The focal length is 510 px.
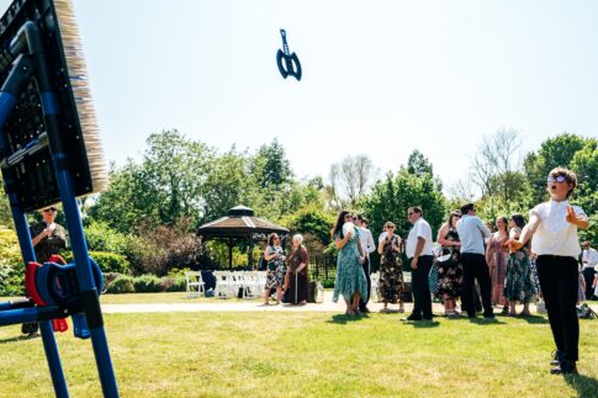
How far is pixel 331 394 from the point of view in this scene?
3.59 m

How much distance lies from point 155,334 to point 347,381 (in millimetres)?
3635

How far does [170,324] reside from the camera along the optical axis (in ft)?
25.7

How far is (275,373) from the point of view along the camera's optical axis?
14.2 ft

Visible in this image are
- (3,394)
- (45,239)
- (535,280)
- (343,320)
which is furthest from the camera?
(535,280)

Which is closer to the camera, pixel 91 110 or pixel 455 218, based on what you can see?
pixel 91 110

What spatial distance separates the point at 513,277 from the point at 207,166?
33380mm

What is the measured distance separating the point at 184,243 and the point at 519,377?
2425 centimetres

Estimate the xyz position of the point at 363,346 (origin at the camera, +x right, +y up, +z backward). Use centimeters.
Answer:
(70, -161, -552)

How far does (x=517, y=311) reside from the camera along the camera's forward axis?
1018 cm

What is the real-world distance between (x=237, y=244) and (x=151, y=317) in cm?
2287

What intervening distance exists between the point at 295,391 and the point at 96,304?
7.72 feet

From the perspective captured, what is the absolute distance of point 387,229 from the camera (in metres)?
9.86

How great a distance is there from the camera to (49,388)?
4.00 metres

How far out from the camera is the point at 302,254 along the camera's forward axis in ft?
41.2

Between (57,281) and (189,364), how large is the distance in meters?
3.28

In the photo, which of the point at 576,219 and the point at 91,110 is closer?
the point at 91,110

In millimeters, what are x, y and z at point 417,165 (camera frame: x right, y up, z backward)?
(15550, 4355, -66565)

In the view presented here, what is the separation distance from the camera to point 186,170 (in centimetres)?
3959

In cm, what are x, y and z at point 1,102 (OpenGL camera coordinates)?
(-105, 34, -182)

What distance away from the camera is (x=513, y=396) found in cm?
353

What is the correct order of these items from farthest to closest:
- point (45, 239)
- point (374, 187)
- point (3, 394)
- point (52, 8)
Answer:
1. point (374, 187)
2. point (45, 239)
3. point (3, 394)
4. point (52, 8)

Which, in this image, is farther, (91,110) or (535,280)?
(535,280)
